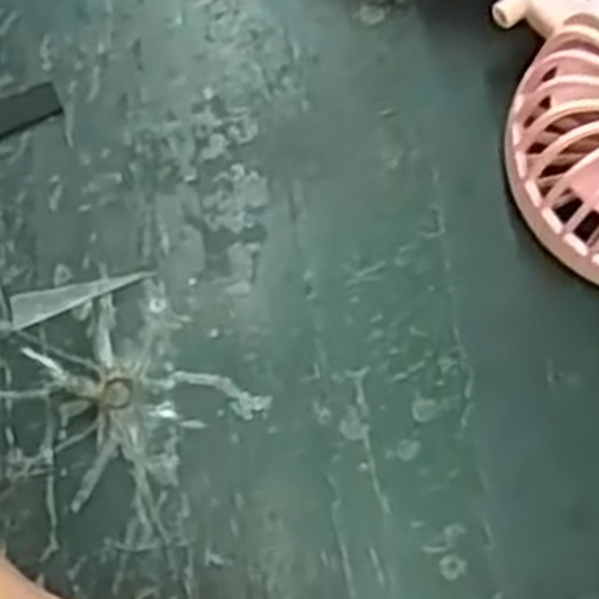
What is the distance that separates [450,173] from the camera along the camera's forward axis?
1.115ft

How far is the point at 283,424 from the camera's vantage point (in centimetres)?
31.5

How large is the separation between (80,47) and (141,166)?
0.145 ft

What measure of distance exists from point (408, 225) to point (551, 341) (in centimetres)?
5.4

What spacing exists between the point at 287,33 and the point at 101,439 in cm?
13.9

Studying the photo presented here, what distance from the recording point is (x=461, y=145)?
1.123 ft

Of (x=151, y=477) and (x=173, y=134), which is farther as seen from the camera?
(x=173, y=134)

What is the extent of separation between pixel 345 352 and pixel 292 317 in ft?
0.060

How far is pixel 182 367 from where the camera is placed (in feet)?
1.047

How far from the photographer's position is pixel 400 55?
35.1 centimetres

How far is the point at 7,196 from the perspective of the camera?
0.331m

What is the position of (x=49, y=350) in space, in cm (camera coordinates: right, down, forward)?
(-7.2, 1.5, 31.8)

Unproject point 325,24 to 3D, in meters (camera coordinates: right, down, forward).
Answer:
(0.008, -0.087, 0.353)

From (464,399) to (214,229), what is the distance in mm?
89

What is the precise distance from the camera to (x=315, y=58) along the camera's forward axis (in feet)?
1.151

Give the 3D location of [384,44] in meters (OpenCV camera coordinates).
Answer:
(0.027, -0.080, 0.353)

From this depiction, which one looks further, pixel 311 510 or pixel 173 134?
pixel 173 134

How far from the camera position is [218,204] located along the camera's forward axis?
13.18 inches

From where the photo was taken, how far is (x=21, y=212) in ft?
1.082

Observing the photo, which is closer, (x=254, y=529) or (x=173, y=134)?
(x=254, y=529)

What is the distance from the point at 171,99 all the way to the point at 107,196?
0.037 meters
